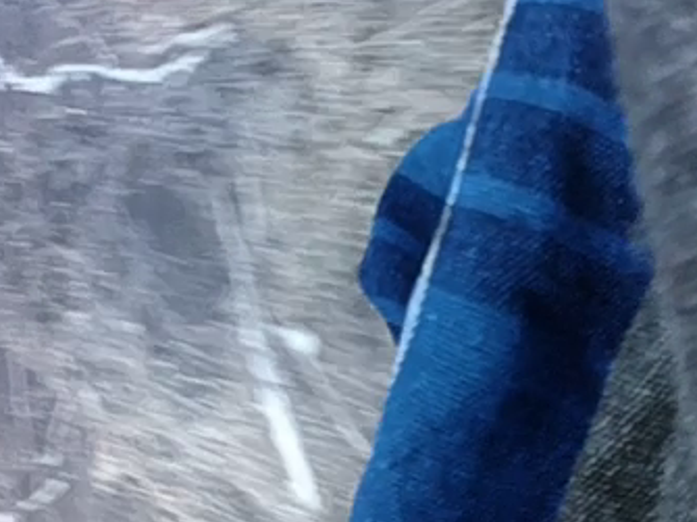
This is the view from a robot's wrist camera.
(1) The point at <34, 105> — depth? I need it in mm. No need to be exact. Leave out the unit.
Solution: 272
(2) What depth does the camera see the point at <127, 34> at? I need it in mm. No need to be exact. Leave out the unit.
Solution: 233
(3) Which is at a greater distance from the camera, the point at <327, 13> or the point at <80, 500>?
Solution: point at <80, 500>
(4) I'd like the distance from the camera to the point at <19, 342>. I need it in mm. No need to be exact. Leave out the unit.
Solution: 266
